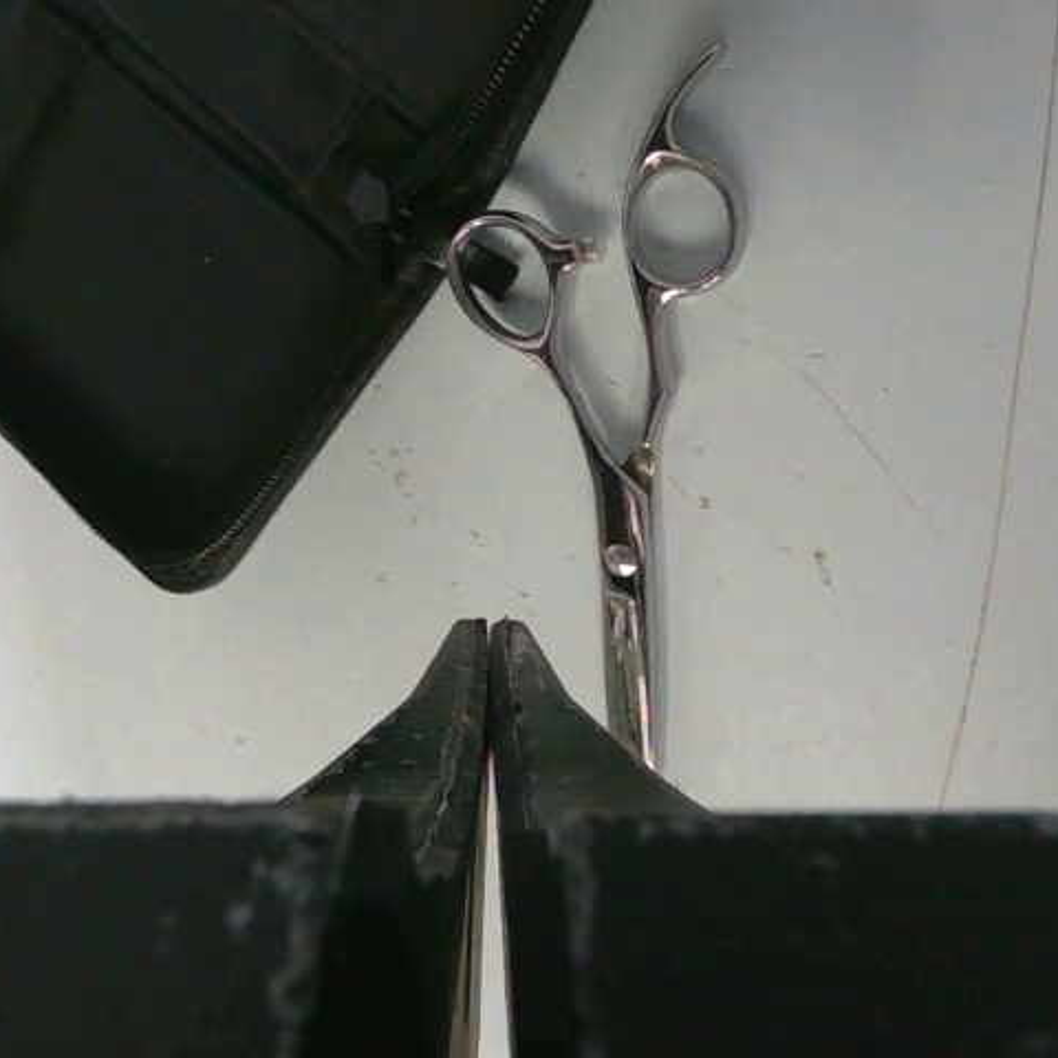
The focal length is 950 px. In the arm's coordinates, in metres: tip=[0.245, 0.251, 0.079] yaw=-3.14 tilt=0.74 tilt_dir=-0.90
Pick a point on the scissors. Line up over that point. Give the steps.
Scissors: at (620, 468)
Going straight down, the gripper lands at: (638, 530)
Error right in the image ~ -0.004 m
Error up in the image ~ 0.013 m
Image right, in the arm's axes = (cos(yaw), sin(yaw)) = (cos(-3.14), sin(-3.14)) = (-1.000, -0.002)
Image up, in the arm's axes = (-sin(yaw), cos(yaw)) = (0.002, -1.000)
Move = error right * image right + error up * image up = -0.004 * (-1.000, -0.002) + 0.013 * (0.002, -1.000) = (0.004, -0.013) m
Target = tip + move = (0.245, 0.251) + (0.004, -0.013) = (0.249, 0.238) m
Length of the move = sqrt(0.004**2 + (-0.013)**2) = 0.014 m
Lined up to begin with (within 0.02 m)? 0.014 < 0.02, so yes
